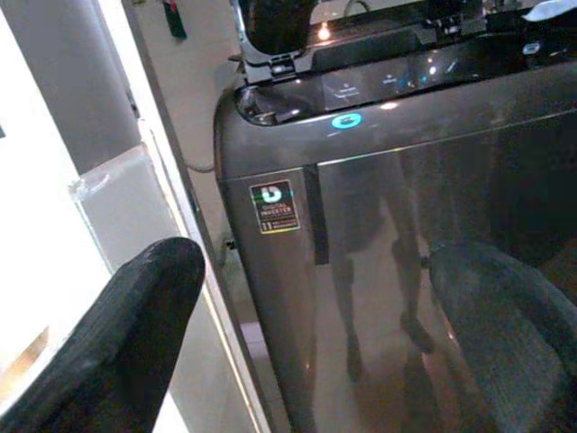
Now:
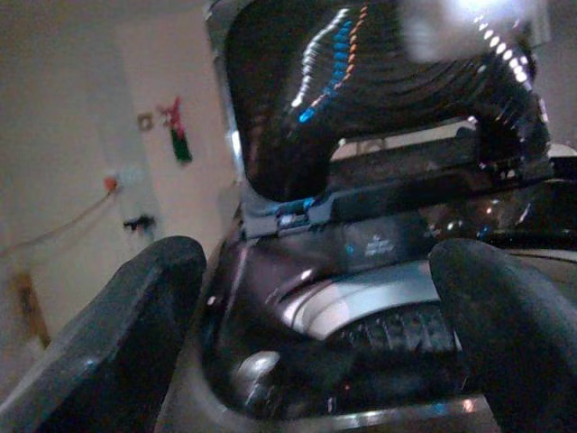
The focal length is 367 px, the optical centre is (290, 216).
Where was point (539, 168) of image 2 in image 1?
[475, 24]
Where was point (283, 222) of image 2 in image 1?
[276, 71]
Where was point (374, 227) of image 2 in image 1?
[345, 76]
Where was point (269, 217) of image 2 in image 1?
[264, 67]
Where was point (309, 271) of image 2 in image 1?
[295, 111]
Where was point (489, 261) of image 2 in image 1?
on the gripper
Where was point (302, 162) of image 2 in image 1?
[289, 19]
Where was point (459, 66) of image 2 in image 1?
out of view
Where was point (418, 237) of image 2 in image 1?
[379, 85]
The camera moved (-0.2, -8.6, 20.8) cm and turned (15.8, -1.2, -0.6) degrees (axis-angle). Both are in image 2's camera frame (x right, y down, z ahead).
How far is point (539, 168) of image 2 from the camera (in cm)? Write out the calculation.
Match in image 1: (475, 24)
Lens distortion: small
With the camera's turn undone = (475, 24) rotated by (-15.8, 1.2, 0.6) degrees = (468, 140)
Shift in x = 468 - 539 = -71 px
Pixels from centre = 468 - 290 = 178 px
Depth = (focal length · move right - pixels from centre · move ahead) / shift = (367 · (-0.2) - 178 · 20.8) / (-71) = (-73.4 - 3702.4) / (-71) = -3775.8 / (-71) = 53.2 cm
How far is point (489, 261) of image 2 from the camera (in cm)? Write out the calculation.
Match in image 1: it moves with the camera, so can't triangulate
Estimated depth ≈ 8.0 cm
